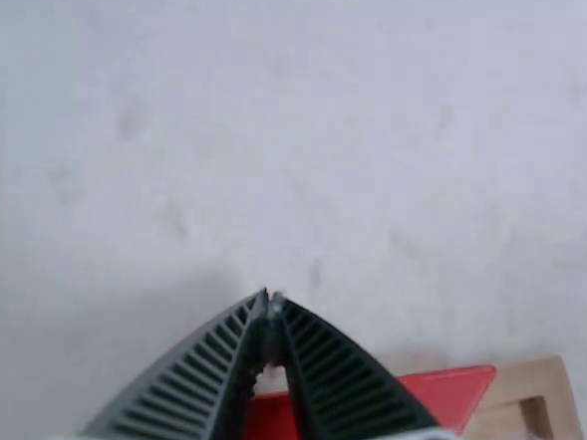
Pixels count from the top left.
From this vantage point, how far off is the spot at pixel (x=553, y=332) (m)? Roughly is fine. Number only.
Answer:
0.13
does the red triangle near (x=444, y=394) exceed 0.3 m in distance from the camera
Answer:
no
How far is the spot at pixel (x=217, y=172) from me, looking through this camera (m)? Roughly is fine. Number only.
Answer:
0.13
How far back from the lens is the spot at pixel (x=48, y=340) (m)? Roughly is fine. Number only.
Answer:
0.11
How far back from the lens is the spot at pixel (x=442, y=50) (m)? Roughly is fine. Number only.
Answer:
0.14
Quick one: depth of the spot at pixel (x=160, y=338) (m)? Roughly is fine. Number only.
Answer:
0.12
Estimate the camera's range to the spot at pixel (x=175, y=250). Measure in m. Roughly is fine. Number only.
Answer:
0.12
